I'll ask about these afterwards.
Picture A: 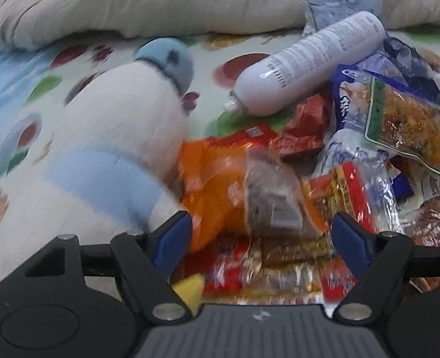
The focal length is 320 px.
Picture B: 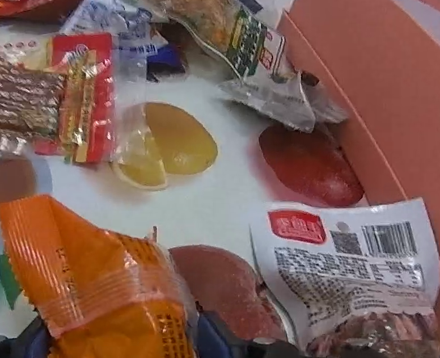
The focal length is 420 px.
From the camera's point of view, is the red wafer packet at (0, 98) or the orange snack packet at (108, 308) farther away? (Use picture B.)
red wafer packet
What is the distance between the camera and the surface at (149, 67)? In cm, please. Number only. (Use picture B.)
31.6
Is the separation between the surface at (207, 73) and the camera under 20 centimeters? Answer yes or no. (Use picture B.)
no
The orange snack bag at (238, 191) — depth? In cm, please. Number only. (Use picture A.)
21.7
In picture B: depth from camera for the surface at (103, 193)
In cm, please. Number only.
22.4
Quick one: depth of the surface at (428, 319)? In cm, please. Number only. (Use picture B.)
17.3
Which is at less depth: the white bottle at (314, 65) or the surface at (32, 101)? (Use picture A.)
white bottle at (314, 65)
